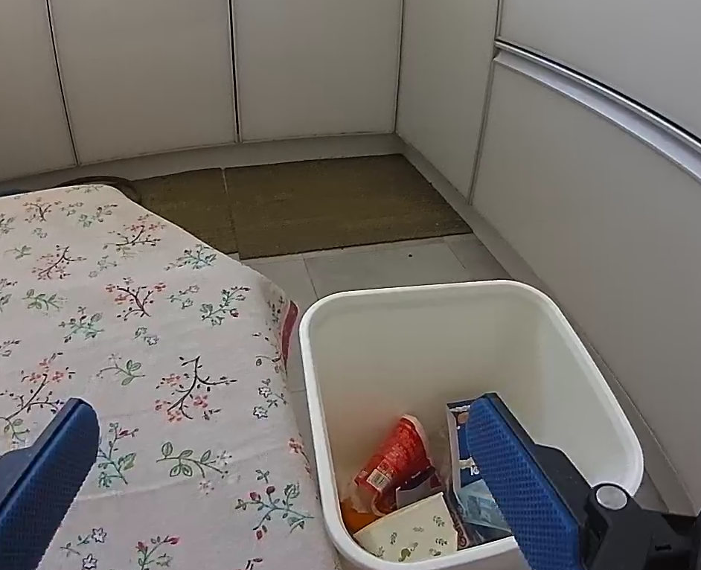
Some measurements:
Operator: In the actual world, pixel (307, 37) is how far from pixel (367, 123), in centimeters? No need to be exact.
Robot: about 27 centimetres
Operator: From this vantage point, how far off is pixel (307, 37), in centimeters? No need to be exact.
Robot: about 93 centimetres
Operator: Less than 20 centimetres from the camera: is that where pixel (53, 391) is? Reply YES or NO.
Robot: NO
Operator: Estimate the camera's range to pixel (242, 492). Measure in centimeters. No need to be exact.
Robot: about 23 centimetres
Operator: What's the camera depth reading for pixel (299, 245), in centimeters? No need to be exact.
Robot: about 88 centimetres
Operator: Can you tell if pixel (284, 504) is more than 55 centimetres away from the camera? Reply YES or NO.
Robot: NO
